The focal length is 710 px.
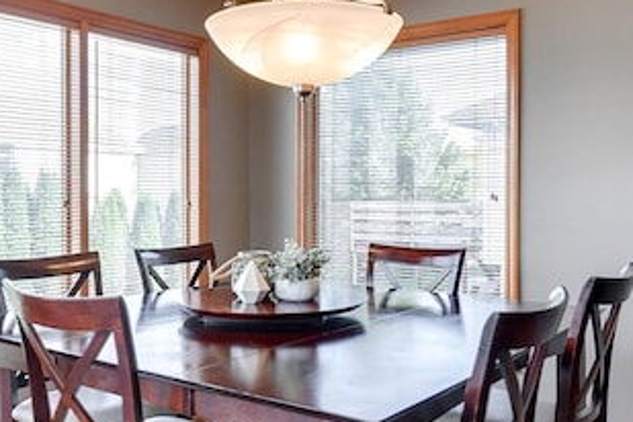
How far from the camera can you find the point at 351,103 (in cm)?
395

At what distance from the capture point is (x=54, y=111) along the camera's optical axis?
10.6 feet

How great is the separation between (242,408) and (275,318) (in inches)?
24.6

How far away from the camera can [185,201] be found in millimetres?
3915

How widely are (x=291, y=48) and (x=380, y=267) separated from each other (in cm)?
197

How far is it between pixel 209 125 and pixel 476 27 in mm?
1520

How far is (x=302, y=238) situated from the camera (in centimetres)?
408

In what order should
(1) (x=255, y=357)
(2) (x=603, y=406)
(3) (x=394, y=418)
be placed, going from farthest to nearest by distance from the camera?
(2) (x=603, y=406) → (1) (x=255, y=357) → (3) (x=394, y=418)

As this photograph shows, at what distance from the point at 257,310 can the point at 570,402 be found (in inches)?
35.4

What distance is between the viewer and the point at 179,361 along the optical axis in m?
1.68

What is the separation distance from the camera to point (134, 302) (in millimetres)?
2523

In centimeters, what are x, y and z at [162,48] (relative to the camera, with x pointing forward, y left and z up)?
(377, 82, 86)

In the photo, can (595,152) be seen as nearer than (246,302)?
No

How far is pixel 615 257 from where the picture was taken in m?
3.15

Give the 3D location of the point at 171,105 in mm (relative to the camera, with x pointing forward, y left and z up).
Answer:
(3841, 791, 570)

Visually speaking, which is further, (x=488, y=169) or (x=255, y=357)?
(x=488, y=169)

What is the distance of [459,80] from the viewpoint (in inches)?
141

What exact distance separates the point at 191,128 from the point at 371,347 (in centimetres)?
239

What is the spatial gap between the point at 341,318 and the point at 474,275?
143cm

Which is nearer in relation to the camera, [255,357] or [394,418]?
[394,418]

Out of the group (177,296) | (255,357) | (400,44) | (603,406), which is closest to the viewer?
(255,357)

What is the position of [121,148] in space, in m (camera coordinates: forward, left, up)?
(3.56, 0.98, 0.31)

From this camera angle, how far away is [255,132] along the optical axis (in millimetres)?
4272
